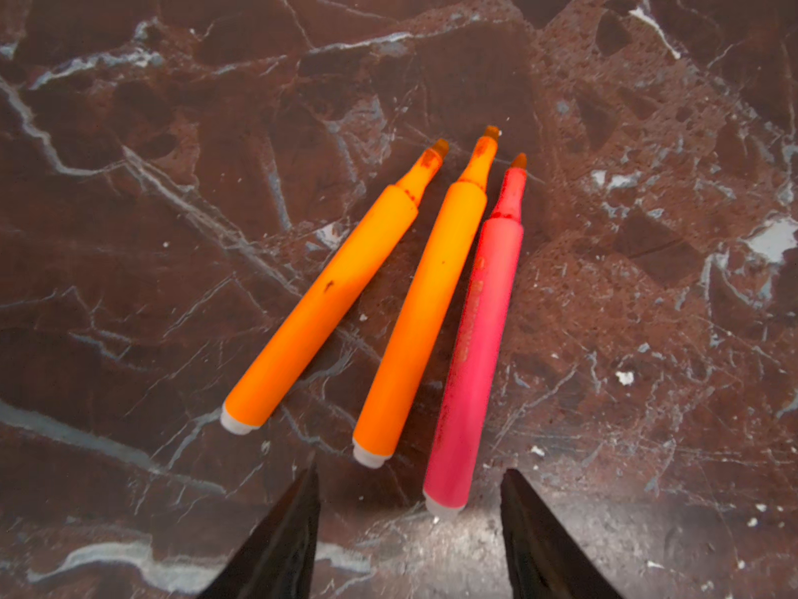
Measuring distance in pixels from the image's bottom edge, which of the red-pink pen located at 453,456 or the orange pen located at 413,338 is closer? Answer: The red-pink pen
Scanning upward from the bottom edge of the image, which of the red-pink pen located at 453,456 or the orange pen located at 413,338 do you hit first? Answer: The red-pink pen
